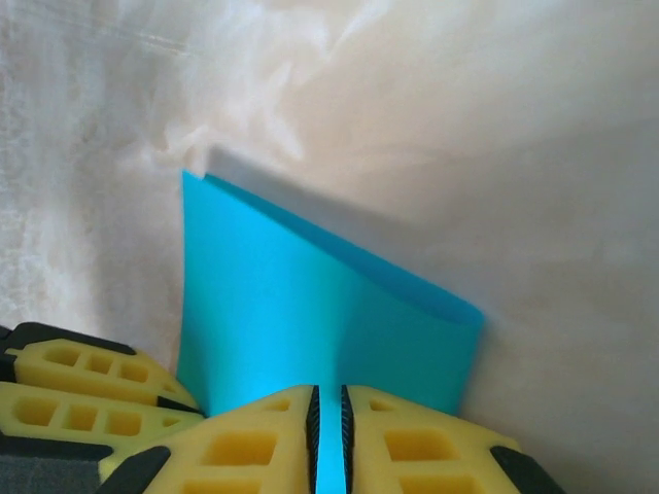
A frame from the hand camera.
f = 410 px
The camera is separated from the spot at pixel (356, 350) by 9.3 cm.
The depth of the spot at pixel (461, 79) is 7.4 cm.
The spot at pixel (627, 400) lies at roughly 6.1 cm from the camera.
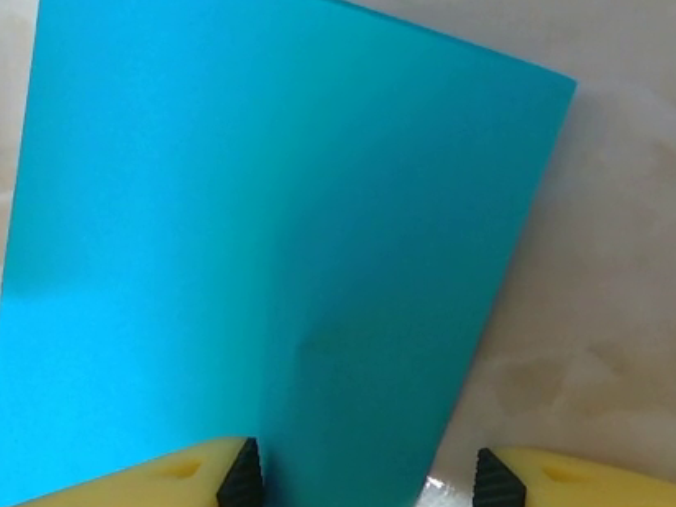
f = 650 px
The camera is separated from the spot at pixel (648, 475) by 8.2 cm.
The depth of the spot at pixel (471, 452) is 9.3 cm.
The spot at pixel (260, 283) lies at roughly 10.1 cm from the camera.
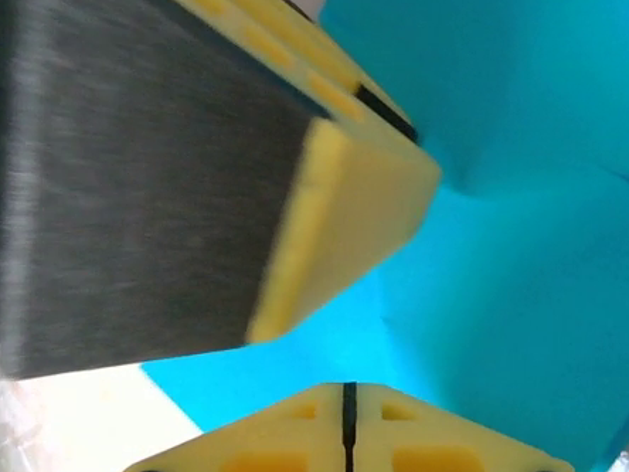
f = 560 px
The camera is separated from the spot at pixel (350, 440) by 7.3 cm.
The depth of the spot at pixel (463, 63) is 10.3 cm.
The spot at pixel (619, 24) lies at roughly 8.2 cm from the camera.
